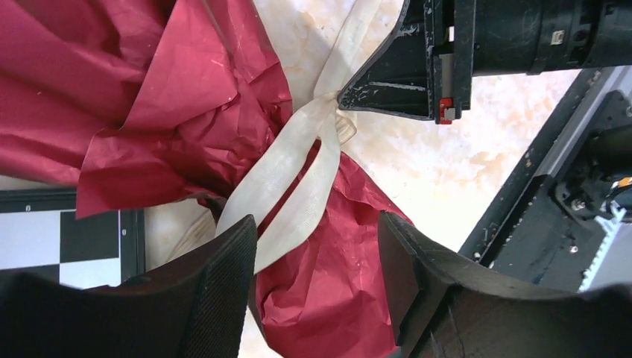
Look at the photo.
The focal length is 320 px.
<question>what is distance of the spot at column 121, row 110 to the camera
(in inches) Number only.</question>
<answer>6.9</answer>
<question>Is distance camera to the spot at column 71, row 122 smaller than 4 inches? Yes or no?</question>
<answer>No</answer>
<question>Quick one: the spot at column 314, row 67 nearer the lens than the spot at column 535, row 283? Yes or no?</question>
<answer>Yes</answer>
<question>Please report the distance between the lens and the spot at column 459, row 230. (in inches) Number only.</question>
<answer>13.5</answer>
<question>please estimate depth for the spot at column 160, row 174
(in inches) Number only.</question>
<answer>8.1</answer>
<question>How far away from the viewer does the spot at column 76, row 239 sit? (in inches) Number only.</question>
<answer>8.6</answer>
